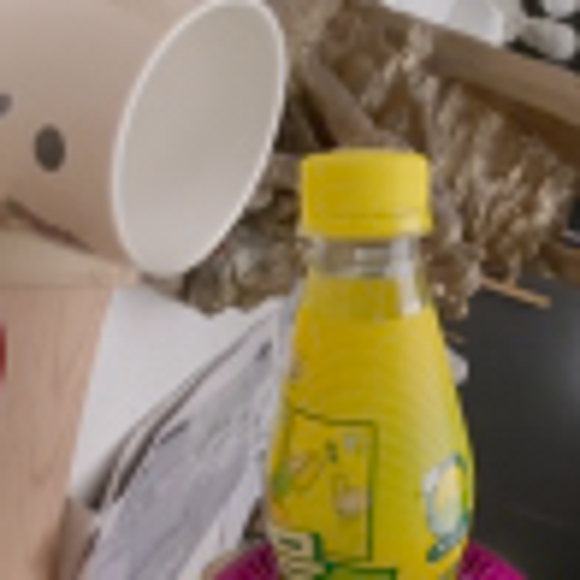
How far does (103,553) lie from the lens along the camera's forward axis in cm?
34.4

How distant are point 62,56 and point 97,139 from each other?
1.02 inches

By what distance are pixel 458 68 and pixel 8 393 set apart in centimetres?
33.5

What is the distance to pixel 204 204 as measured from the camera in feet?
0.57

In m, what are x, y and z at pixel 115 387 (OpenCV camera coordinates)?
(-0.116, 0.060, 0.321)

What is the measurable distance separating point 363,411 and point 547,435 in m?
2.43

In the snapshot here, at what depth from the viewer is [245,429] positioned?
63.0cm

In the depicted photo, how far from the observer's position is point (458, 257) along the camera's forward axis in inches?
11.56

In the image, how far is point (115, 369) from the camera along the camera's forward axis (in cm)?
31.5

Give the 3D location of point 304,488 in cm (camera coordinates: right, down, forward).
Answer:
(0.2, 4.3, 10.8)

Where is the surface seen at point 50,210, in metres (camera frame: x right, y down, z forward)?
(-0.062, -0.021, 0.121)

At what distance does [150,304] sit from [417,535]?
0.862 ft

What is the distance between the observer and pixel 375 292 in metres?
0.11

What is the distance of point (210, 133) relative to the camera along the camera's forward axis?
174 millimetres

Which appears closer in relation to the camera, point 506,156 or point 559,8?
point 506,156

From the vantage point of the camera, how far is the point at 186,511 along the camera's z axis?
501 mm

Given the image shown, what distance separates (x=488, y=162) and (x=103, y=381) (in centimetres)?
32.1

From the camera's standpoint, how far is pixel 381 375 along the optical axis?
10.4 centimetres

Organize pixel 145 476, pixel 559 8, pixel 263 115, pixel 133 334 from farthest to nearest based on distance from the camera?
pixel 559 8
pixel 145 476
pixel 133 334
pixel 263 115

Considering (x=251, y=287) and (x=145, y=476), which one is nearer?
(x=251, y=287)

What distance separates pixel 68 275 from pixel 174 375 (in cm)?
20.9

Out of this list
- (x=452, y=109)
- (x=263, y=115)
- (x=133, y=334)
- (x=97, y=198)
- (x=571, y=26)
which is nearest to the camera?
(x=97, y=198)

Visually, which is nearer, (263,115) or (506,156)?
(263,115)
